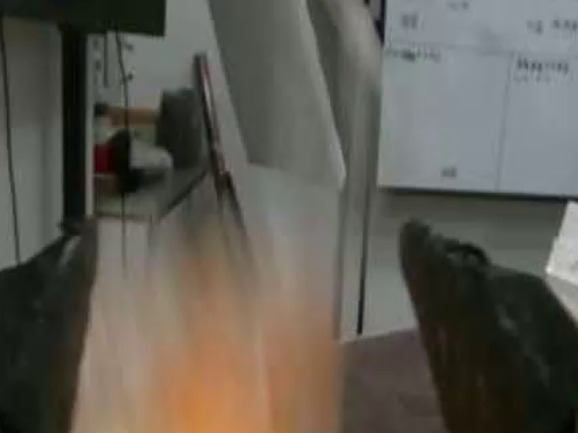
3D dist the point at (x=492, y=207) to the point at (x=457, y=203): 14 cm
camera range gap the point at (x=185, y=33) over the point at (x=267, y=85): 103 cm
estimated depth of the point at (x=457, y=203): 285 cm
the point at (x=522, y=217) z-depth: 285 cm
